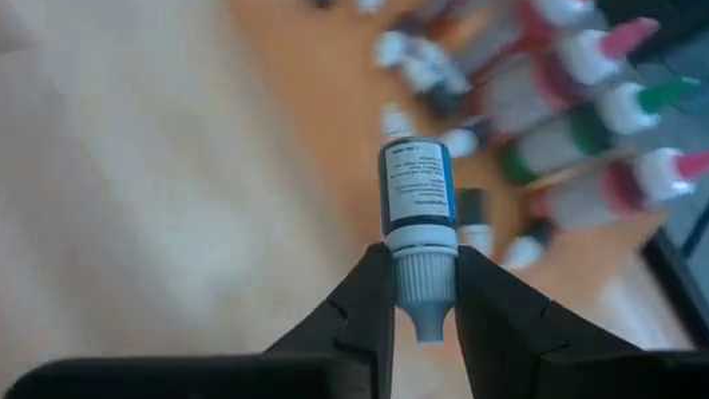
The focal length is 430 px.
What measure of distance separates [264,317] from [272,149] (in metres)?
0.08

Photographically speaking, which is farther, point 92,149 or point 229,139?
point 229,139

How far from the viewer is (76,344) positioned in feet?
0.56

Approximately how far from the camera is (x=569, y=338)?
2.39 inches

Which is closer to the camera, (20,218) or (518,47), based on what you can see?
(20,218)

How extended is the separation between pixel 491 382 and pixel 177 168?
0.17 meters

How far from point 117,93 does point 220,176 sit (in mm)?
58

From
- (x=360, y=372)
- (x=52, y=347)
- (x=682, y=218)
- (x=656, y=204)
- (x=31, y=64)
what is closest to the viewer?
(x=360, y=372)

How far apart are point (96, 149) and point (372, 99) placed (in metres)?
0.15

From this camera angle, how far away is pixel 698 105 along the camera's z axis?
240.9 centimetres

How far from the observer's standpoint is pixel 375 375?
6.3cm

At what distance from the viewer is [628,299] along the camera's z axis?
1.074 feet

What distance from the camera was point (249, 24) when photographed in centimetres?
24.2

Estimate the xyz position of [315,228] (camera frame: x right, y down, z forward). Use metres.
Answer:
(-0.020, 0.015, 0.227)

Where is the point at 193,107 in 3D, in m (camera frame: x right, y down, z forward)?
(-0.079, -0.045, 0.216)

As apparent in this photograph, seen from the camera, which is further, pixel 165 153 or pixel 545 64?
pixel 545 64

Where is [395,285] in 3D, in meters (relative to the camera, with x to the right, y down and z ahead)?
(0.009, 0.018, 0.094)

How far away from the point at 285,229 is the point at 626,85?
0.20 metres

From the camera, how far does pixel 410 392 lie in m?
0.22

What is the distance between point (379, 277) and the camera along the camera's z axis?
0.09 metres

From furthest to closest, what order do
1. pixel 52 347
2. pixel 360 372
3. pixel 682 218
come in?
pixel 682 218 → pixel 52 347 → pixel 360 372

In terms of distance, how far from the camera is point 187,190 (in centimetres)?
20.4

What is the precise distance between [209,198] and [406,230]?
5.27 inches
